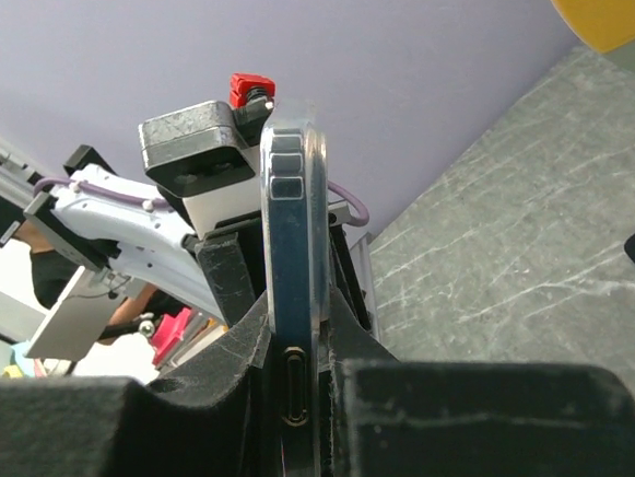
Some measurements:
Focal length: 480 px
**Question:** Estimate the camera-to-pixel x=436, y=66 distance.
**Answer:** Looks like 27.6 inches.

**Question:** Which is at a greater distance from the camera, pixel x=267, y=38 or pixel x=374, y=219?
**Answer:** Probably pixel x=374, y=219.

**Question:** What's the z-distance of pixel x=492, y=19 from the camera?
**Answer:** Maybe 26.2 inches.

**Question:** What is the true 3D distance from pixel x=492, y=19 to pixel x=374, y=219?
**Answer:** It comes to 14.2 inches.

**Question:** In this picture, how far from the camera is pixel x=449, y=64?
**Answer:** It's 27.6 inches away.

